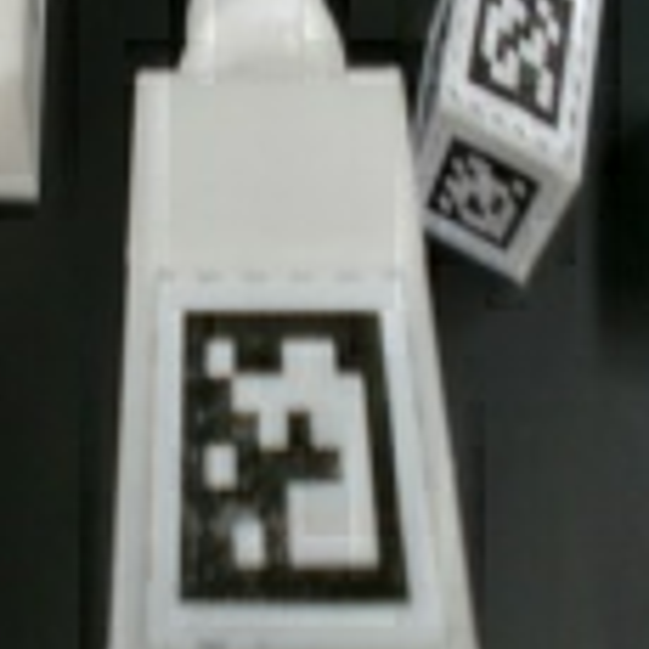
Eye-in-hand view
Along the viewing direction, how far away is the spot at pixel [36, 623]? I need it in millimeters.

180 mm.

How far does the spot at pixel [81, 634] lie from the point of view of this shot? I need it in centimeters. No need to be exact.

18 cm.

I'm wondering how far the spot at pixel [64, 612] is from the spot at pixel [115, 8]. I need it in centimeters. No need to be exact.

8 cm.

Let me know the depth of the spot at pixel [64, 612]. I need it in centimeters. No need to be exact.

18 cm.

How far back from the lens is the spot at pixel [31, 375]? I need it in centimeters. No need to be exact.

19 cm.

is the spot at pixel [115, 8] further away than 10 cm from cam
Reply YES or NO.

YES.

